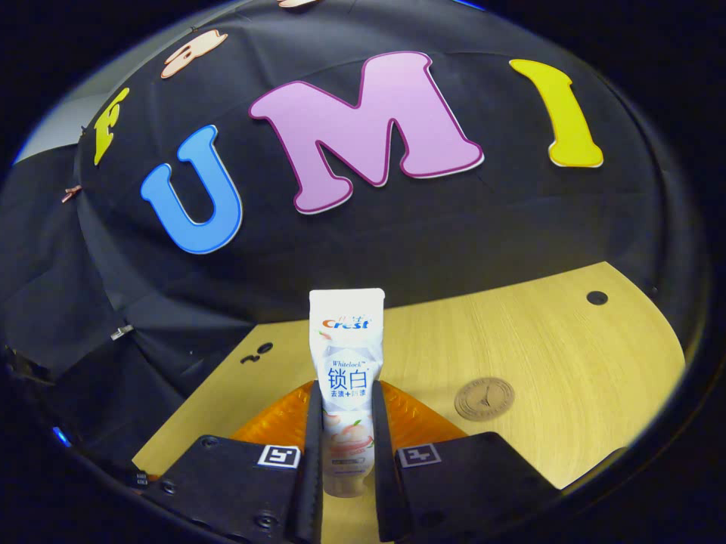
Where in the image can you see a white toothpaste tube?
(346,355)

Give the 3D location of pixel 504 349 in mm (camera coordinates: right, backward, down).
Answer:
(246, -348, 148)

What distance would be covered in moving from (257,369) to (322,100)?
714 mm

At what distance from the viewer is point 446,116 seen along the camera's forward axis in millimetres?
317

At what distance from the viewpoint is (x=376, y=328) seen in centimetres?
13.6

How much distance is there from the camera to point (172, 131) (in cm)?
33.7

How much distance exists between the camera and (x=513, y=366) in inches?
12.02

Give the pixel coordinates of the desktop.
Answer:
(563, 347)

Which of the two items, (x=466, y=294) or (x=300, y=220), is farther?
(x=466, y=294)

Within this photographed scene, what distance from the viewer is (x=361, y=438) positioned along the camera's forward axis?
10.7cm

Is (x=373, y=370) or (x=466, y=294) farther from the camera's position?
(x=466, y=294)

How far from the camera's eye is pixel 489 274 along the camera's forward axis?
0.502 m

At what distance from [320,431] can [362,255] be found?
1.462ft

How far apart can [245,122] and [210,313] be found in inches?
25.62

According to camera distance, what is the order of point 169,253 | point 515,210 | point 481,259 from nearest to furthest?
point 515,210, point 481,259, point 169,253

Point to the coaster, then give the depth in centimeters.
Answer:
(484, 398), 27.4 centimeters

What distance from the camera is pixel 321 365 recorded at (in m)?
0.126

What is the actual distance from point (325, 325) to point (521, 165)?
0.466 meters

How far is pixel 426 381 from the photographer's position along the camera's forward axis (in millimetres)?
350

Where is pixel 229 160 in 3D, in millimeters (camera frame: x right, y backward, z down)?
(-268, -395, -265)
